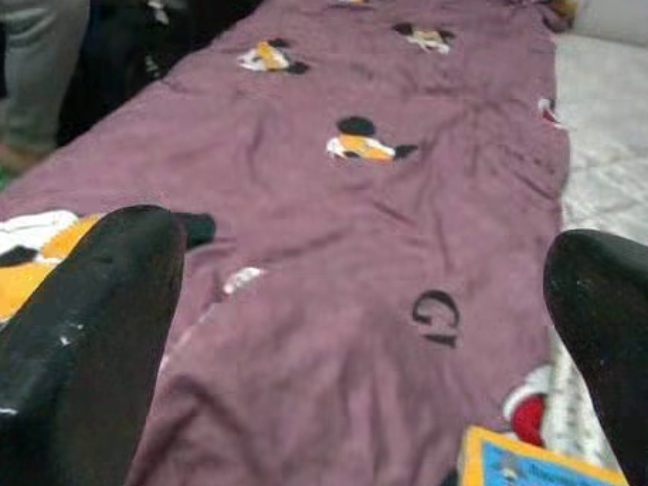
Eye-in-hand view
Is it the surface at <376, 364> or the surface at <521, 33> that's farther from the camera? Answer: surface at <521, 33>
Depth to the surface at <30, 29>, please. I need it in cm. Answer: 93.5
What's the z-distance of the surface at <306, 370> from the camera in cm? Answer: 38.7
What distance is the surface at <85, 21> from the camera at in cm? Answer: 99.5
How far away does the surface at <409, 432> sit from the point where this was shot in cm? Answer: 40.0
Judging from the image, how far is the surface at <409, 432> from the surface at <521, 33> in cm? Answer: 101.8
Tell me the distance from the viewpoint to the surface at <495, 319>. I need it in cm. Answer: 50.6
